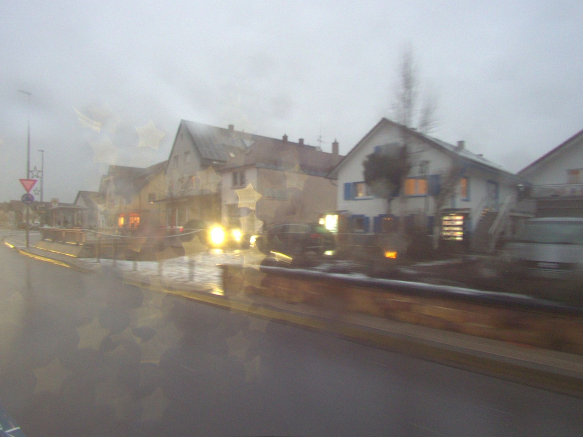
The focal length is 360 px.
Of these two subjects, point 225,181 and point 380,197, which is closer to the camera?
point 380,197

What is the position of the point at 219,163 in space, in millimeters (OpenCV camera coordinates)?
(-7576, -5563, 37596)

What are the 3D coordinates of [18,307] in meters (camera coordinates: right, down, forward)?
(-14.76, 4.65, 18.83)

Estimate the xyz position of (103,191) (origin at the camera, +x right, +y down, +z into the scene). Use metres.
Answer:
(-38.07, -5.37, 71.53)

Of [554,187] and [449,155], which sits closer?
[449,155]

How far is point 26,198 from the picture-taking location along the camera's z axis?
19.1 metres

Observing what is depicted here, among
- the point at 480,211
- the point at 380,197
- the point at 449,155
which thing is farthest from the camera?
the point at 480,211

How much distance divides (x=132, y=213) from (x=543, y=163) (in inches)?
1977

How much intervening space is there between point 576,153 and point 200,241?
28453 millimetres

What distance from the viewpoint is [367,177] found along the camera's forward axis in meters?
21.2

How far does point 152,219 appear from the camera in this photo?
56023 mm

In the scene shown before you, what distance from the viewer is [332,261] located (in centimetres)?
745

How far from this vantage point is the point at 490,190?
25421 mm

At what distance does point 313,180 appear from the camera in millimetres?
34984

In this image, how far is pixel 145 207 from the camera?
5533 cm

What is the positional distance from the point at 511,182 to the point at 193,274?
88.3 ft

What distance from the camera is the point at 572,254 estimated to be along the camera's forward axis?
15.9 feet

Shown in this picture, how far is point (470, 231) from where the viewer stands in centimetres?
557

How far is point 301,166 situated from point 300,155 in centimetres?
243

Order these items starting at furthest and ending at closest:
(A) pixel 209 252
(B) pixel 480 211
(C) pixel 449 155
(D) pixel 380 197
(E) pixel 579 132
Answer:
(E) pixel 579 132
(B) pixel 480 211
(D) pixel 380 197
(C) pixel 449 155
(A) pixel 209 252

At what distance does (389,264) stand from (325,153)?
34695 millimetres

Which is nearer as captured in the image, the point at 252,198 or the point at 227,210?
the point at 252,198

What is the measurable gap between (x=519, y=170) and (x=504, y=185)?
3.78m
